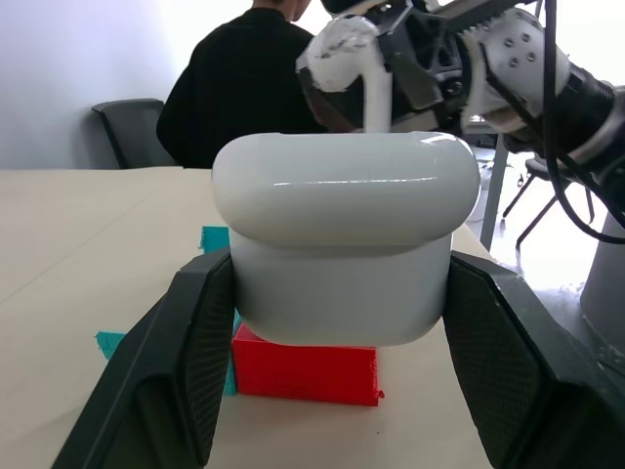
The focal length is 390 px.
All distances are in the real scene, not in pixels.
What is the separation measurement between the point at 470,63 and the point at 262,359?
0.200 m

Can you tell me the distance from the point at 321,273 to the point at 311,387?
13.2 cm

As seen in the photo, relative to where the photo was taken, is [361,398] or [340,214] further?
[361,398]

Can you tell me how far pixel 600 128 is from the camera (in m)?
0.262

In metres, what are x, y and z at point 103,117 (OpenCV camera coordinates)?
(-0.553, -0.312, 1.007)

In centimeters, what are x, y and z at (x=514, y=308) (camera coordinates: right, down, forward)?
(3.5, 1.3, 6.6)

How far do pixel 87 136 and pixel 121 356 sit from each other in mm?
1075

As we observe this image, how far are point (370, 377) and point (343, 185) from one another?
0.141m

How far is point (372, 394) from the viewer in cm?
19.3

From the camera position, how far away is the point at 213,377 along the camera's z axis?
0.074 metres

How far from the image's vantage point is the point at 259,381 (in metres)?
0.198

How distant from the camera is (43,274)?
13.55 inches

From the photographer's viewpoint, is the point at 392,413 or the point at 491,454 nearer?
the point at 491,454

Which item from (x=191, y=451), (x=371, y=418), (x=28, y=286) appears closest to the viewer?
(x=191, y=451)

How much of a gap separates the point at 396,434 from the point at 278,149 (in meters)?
0.162

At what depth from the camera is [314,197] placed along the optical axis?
73 millimetres

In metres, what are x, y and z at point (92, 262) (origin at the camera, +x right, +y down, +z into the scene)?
(-0.211, 0.026, 0.365)

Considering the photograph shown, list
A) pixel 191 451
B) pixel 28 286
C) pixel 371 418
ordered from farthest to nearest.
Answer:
pixel 28 286 → pixel 371 418 → pixel 191 451

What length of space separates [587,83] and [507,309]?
0.871 feet

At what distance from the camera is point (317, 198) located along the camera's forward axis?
73mm

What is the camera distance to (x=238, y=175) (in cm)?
7.6

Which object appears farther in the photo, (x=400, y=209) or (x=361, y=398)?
(x=361, y=398)

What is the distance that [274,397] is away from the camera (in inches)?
8.01
